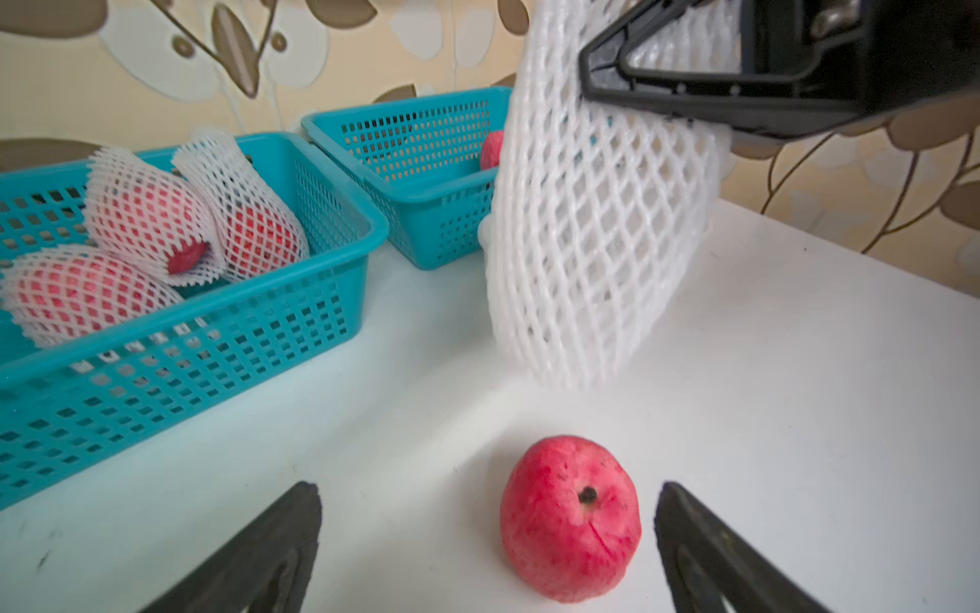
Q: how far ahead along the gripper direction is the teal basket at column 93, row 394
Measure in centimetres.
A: Close to 8.5 cm.
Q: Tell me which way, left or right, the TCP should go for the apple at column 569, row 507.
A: My answer: right.
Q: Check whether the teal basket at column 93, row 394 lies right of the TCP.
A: No
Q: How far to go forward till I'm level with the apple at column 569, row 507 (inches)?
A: The apple at column 569, row 507: 1.5 in.
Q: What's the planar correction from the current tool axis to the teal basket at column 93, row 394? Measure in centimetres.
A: Move 21.8 cm left and 3.9 cm down.
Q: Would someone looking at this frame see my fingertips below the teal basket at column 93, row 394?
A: Yes.
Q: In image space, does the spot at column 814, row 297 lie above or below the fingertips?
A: The spot at column 814, row 297 appears above the fingertips in the image.
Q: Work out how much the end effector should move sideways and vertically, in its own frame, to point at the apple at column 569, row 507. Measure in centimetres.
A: Move the gripper 3.8 cm right and 6.2 cm down.
